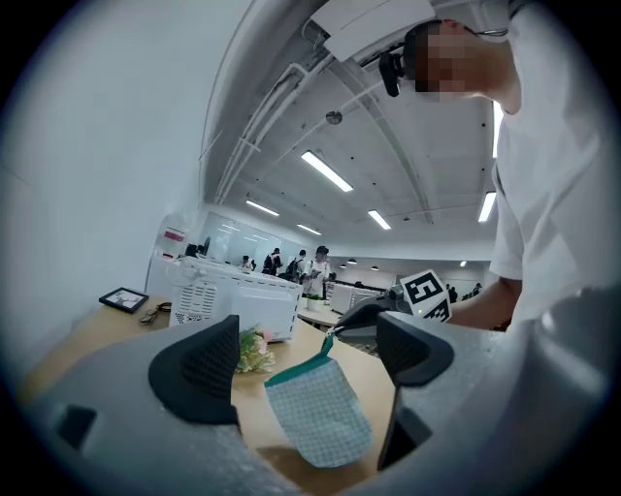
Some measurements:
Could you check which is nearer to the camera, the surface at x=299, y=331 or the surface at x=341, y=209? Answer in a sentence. It's the surface at x=299, y=331.
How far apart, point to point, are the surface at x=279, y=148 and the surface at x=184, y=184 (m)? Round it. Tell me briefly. Roughly 2.5 m.
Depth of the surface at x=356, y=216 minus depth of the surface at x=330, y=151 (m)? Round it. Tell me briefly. Close to 2.7 m.
